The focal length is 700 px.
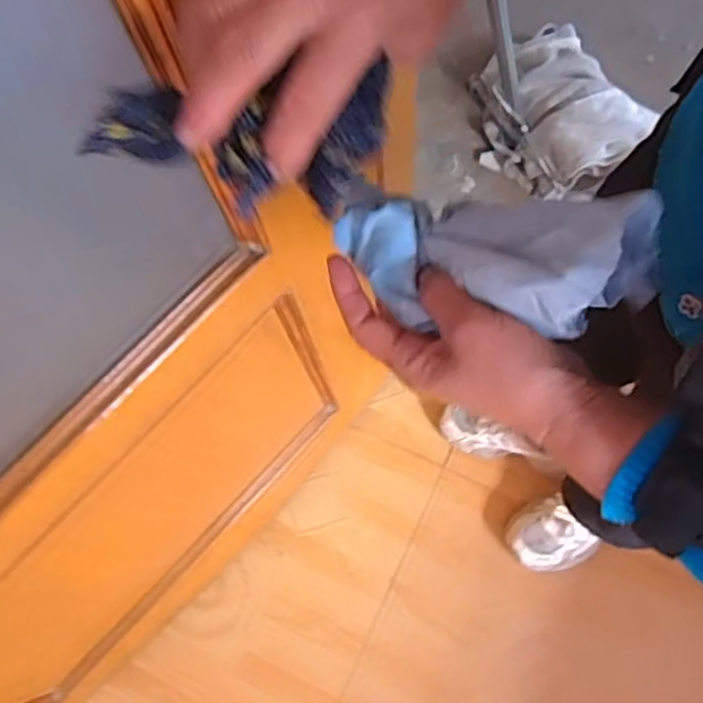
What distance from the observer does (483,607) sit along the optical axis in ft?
3.800

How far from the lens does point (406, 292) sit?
1.225ft

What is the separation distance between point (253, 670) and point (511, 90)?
1.112 metres

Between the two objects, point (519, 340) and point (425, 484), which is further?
point (425, 484)

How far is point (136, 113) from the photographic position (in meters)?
0.306

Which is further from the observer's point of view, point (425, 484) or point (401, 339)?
point (425, 484)

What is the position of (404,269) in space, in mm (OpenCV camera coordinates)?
(28, -43, 369)

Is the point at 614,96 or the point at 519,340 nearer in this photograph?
the point at 519,340

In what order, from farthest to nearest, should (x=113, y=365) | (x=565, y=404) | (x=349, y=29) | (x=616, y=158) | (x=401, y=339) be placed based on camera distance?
(x=616, y=158), (x=113, y=365), (x=401, y=339), (x=565, y=404), (x=349, y=29)

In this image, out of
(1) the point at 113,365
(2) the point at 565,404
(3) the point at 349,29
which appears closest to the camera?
(3) the point at 349,29

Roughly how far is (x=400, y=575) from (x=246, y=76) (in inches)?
40.69

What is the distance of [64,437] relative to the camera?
50.7cm

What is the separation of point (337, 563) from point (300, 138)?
1007 millimetres

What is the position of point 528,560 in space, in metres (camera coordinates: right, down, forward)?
(0.289, 0.341, 1.148)

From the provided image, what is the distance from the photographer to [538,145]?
4.287ft

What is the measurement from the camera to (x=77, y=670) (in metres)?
0.996

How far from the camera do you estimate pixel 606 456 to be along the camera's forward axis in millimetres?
319

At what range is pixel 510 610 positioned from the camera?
1153 mm

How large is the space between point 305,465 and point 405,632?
32.2 cm

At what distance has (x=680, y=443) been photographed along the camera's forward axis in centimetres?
31.8

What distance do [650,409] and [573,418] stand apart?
39 mm

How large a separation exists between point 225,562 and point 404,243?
0.946m

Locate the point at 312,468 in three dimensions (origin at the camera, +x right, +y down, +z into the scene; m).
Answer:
(-0.069, 0.206, 1.235)
